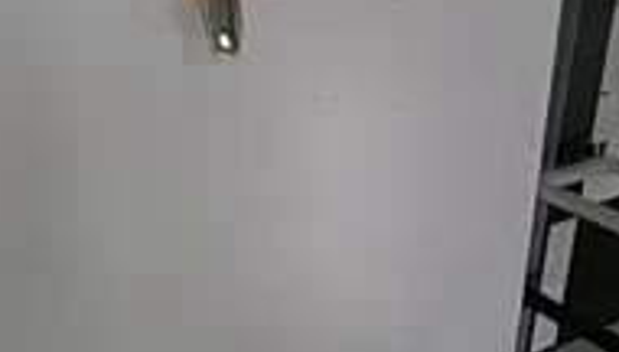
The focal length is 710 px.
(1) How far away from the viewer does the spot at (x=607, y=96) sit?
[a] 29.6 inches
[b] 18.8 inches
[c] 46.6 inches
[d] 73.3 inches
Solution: [d] 73.3 inches
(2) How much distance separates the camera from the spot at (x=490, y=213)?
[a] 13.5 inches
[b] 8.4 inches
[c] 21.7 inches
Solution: [c] 21.7 inches
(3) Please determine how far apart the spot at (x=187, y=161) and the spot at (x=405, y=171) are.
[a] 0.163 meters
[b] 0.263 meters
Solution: [a] 0.163 meters
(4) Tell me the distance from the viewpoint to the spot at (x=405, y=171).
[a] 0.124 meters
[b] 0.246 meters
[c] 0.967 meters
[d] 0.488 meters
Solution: [d] 0.488 meters
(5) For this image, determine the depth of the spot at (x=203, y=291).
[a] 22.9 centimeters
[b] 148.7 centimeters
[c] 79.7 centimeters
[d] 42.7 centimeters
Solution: [d] 42.7 centimeters
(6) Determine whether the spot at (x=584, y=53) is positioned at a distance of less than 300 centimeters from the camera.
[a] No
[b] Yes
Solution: [b] Yes
